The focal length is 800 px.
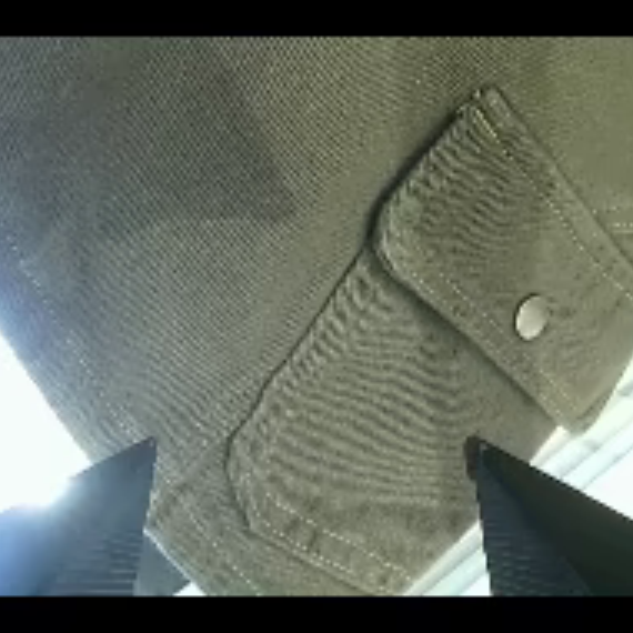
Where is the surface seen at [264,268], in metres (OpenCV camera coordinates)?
(-0.015, -0.014, 0.231)

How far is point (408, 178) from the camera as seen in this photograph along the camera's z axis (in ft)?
0.816

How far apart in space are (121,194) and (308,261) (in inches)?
2.40

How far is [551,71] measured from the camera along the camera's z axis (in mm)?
271

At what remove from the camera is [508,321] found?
29.3 cm

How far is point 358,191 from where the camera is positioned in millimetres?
241

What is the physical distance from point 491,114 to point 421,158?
29 millimetres

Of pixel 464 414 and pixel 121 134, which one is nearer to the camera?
pixel 121 134

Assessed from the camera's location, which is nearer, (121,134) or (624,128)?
(121,134)

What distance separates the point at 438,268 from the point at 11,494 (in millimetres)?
149

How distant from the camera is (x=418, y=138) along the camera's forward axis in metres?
0.248

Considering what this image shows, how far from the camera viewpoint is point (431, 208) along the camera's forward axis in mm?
259

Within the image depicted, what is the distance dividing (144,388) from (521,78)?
0.513ft

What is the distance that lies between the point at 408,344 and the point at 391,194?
2.09 inches

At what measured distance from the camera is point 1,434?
0.211 meters

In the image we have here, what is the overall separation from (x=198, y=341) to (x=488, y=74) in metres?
0.125

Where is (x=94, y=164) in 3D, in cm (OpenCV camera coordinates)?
(-5.5, -3.7, 19.7)

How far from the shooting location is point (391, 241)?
0.252m

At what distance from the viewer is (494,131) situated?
26.1 centimetres

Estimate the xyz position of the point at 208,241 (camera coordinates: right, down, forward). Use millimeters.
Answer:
(-30, -21, 219)
